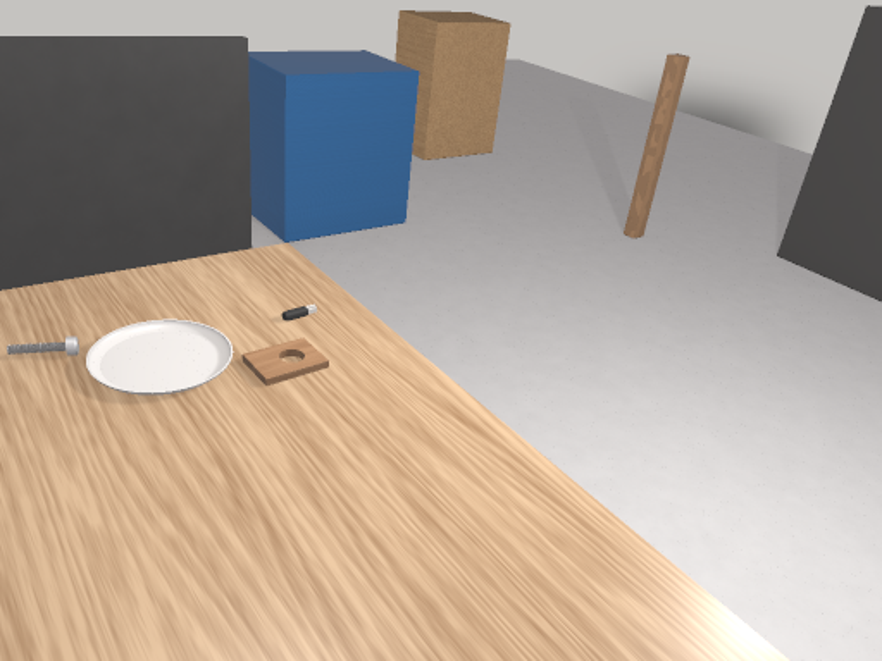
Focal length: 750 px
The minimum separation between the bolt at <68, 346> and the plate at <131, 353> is 1.5 cm.
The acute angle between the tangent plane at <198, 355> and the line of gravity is 90°.
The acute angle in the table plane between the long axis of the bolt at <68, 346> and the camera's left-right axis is 17°.
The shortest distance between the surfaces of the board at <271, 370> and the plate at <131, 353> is 1.1 cm.
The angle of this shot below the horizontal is 30°.
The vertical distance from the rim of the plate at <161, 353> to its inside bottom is 1.0 cm.
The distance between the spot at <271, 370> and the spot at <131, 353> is 17.5 cm.
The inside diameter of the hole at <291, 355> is 3.2 cm.
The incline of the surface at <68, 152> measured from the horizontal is 90°.
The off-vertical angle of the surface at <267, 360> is 90°.
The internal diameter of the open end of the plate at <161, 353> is 16.2 cm.
